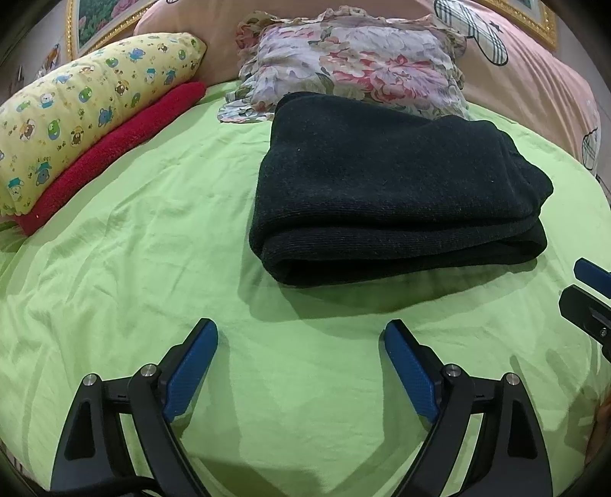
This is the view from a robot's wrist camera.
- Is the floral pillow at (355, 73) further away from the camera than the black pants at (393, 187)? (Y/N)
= Y.
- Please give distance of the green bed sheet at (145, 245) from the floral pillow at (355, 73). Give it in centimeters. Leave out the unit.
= 35.4
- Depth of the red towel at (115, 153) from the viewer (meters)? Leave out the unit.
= 0.261
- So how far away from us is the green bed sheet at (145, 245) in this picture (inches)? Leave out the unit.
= 5.8
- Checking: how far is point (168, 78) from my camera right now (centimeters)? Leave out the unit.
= 30.9
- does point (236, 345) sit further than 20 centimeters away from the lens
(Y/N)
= N.
